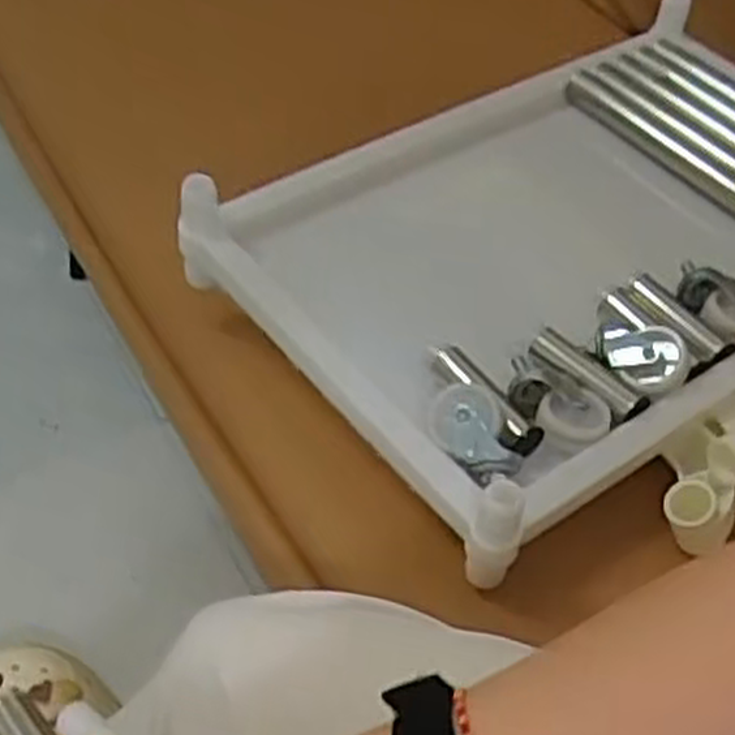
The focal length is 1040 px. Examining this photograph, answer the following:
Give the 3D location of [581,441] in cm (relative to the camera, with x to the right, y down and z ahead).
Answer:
(11.6, 4.1, 56.2)

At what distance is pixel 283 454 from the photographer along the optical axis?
62.5 cm

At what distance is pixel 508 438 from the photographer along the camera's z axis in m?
0.561

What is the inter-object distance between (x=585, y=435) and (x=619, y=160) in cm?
26.9

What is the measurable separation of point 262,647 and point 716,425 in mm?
299

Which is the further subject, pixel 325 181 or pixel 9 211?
pixel 9 211

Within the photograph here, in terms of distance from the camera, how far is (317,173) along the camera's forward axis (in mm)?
701

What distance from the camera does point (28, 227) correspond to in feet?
4.477

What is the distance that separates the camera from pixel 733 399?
609 millimetres

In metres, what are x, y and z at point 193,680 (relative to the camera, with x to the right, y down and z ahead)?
(-0.080, 0.144, 0.465)

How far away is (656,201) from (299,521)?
0.340 m

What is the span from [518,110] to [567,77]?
46 mm

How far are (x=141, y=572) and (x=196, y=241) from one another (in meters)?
0.430

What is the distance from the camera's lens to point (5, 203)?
1348 mm

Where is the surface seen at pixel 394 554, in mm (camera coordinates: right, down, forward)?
(15, 107, 582)

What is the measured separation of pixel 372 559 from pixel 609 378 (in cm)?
16.8

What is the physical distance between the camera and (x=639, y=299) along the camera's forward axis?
635 millimetres

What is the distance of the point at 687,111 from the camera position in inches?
30.34

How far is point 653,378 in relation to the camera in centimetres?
59.6
